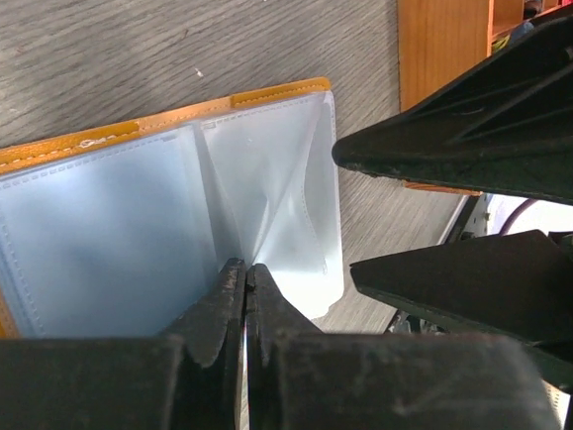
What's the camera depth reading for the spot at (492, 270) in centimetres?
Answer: Estimated at 16.0 cm.
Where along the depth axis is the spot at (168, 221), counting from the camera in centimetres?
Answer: It's 12.1 cm away.
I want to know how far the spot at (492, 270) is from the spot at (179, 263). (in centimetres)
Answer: 11.1 cm or so.
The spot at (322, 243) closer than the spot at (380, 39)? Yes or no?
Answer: yes
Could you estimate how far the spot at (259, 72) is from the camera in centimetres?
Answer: The spot at (259, 72) sits about 16.0 cm away.
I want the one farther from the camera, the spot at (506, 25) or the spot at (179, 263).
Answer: The spot at (506, 25).
